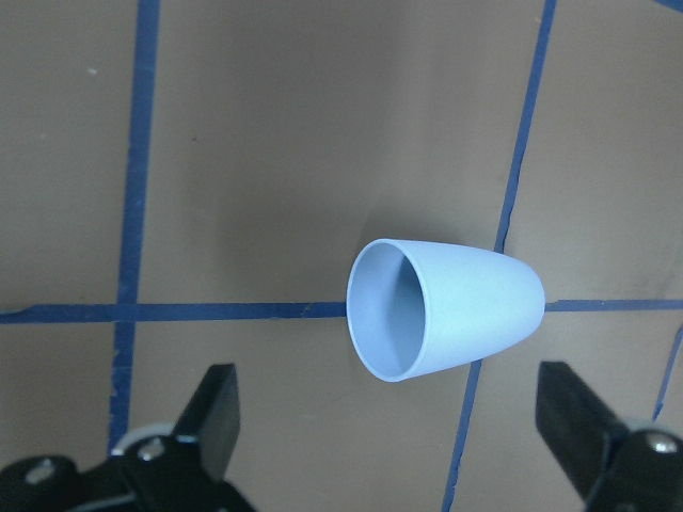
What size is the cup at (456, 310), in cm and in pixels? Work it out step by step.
True size ~ 12.0 cm
Endpoints: (347, 310), (543, 310)
Size in the image = 543 - 347 = 196 px
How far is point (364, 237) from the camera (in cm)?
31.0
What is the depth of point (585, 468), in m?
0.113
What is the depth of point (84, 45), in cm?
22.6
